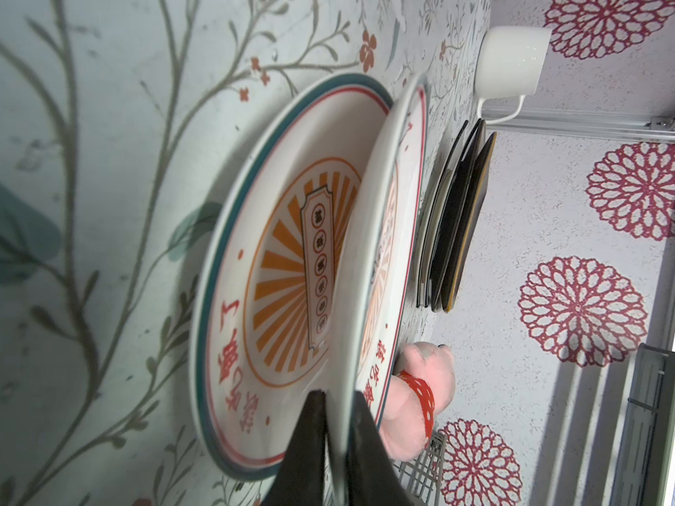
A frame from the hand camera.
distance from camera to the spot at 453,162 (inches) ... 13
the spot at 427,381 distance from viewpoint (inches) ... 15
larger camera distance the spot at 203,337 or the spot at 453,335 ... spot at 453,335
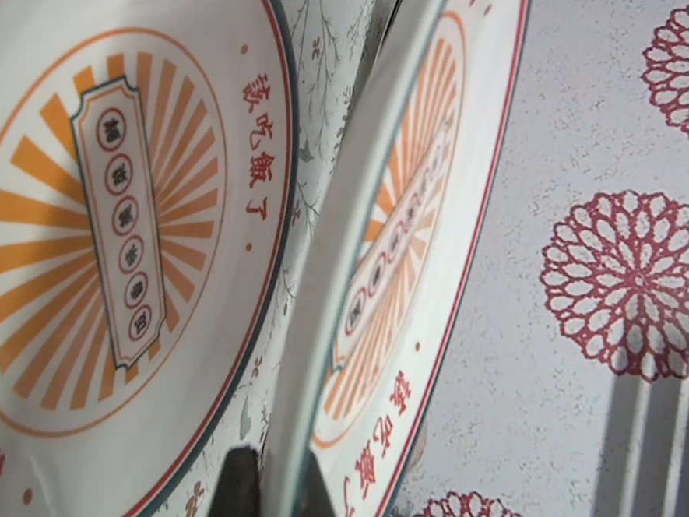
distance from camera to the spot at 264,187 (inches) ... 9
the spot at 419,331 distance from viewpoint (inches) ... 8
larger camera distance the spot at 276,487 or the spot at 97,113 ... spot at 97,113
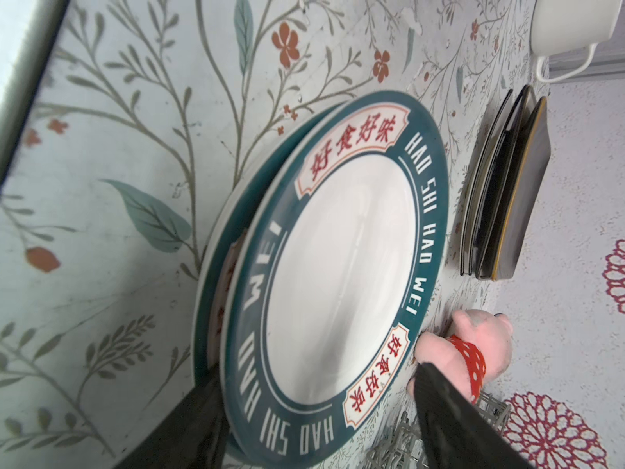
distance from camera to the spot at 593,420 (inches) ... 18
the spot at 70,73 distance from viewpoint (inches) ... 3
larger camera distance the spot at 511,115 or the spot at 595,173 ... spot at 595,173
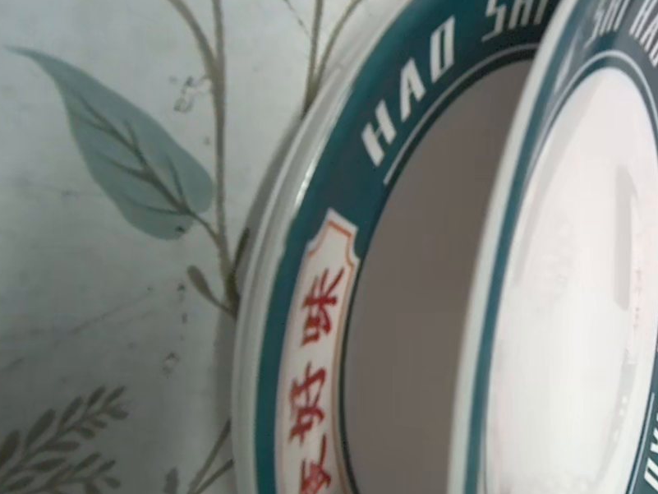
distance from camera to the spot at 613,404 (inches) ... 7
the spot at 232,492 distance from viewpoint (inches) ... 5
